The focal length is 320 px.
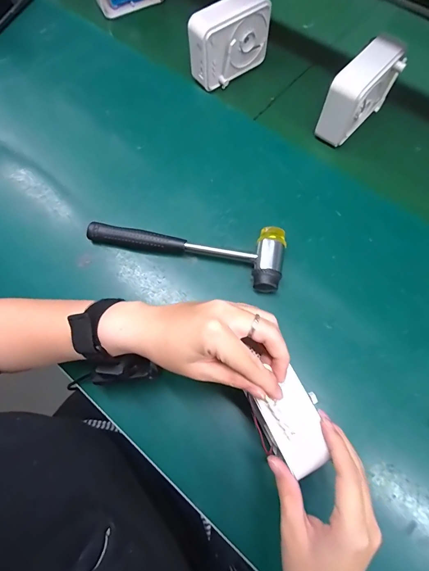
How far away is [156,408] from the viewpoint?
0.397m

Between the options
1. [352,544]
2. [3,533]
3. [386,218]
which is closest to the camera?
[3,533]

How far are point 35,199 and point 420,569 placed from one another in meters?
0.628

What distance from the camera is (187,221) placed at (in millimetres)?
440

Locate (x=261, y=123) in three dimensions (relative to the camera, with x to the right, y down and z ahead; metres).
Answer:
(0.076, -0.262, 0.512)

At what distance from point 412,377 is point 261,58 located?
0.544m

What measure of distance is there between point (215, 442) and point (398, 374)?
0.741 feet

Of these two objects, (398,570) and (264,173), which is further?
(264,173)

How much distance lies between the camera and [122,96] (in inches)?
20.47

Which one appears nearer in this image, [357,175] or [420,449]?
[420,449]

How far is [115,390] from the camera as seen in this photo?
387 millimetres

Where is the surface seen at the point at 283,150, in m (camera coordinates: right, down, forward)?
(0.104, -0.204, 0.481)

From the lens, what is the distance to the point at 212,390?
41.0 centimetres

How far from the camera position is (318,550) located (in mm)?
226

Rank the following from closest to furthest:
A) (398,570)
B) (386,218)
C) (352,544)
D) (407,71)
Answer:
(352,544) < (398,570) < (386,218) < (407,71)

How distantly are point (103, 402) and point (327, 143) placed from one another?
0.481 meters

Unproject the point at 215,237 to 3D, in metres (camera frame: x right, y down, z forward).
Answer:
(0.002, -0.064, 0.428)

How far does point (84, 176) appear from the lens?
475 mm

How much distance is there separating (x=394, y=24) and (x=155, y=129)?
49.8 cm

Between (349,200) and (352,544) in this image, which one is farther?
(349,200)

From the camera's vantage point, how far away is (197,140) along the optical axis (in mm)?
485

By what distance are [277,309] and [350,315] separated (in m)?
0.087

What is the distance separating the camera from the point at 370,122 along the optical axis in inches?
19.32
